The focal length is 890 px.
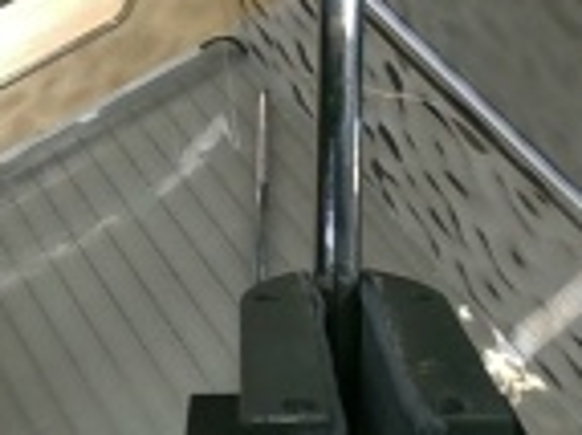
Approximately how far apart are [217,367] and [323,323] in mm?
179

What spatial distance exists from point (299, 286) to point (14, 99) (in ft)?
0.752

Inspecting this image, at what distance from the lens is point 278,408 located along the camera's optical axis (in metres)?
0.074

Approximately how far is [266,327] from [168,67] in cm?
25.2

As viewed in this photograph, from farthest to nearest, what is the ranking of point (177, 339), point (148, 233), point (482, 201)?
1. point (148, 233)
2. point (177, 339)
3. point (482, 201)

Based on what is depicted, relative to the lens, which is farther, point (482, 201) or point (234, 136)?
point (234, 136)

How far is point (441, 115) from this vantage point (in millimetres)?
224

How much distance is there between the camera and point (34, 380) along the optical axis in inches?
10.34

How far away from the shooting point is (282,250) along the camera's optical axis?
282mm

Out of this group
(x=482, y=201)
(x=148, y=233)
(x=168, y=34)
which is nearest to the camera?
(x=482, y=201)

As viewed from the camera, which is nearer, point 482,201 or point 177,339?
point 482,201

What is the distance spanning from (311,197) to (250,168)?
0.96 inches

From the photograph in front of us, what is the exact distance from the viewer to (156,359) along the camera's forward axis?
264 mm

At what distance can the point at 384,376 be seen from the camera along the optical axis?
0.269ft

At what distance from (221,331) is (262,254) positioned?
0.029 metres

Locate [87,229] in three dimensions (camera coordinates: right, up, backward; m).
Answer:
(-0.068, -0.004, -0.291)

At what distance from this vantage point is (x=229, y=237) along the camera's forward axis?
0.285 metres

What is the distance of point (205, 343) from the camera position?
0.873ft

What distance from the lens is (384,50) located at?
23.4cm

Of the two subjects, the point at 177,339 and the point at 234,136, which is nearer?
the point at 177,339

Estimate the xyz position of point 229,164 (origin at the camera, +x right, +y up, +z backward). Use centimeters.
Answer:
(-2.1, 1.7, -30.1)

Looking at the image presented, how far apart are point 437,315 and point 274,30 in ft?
0.720

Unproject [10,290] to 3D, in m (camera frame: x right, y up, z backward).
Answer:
(-0.090, -0.024, -0.280)
